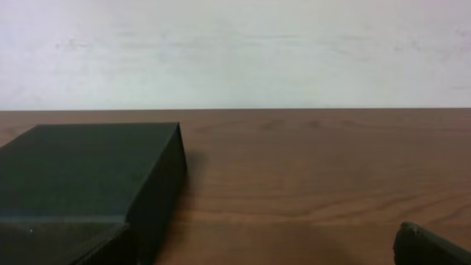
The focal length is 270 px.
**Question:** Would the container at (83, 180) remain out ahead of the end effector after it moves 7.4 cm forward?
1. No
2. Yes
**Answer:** 2

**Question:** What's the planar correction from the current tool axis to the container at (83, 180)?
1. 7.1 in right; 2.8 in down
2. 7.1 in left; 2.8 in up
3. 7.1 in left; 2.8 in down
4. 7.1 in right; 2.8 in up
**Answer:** 3

